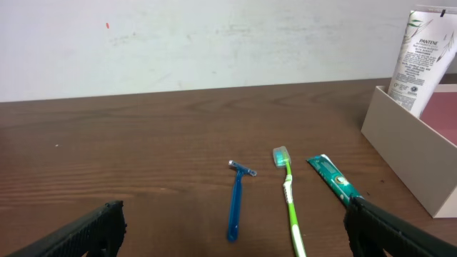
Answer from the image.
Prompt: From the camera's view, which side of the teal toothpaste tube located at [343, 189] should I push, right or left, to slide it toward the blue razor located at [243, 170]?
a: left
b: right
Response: b: right

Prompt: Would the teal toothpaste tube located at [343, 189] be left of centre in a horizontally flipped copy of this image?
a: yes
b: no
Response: a: yes

